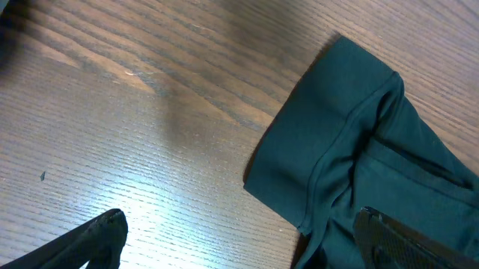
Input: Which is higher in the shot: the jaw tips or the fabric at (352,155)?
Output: The fabric at (352,155) is higher in the shot.
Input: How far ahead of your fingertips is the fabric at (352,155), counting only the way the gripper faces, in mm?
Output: Looks like 142 mm.
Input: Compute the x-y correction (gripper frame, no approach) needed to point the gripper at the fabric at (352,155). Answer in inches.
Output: The gripper should go 4.5 in to the right and 2.2 in down.
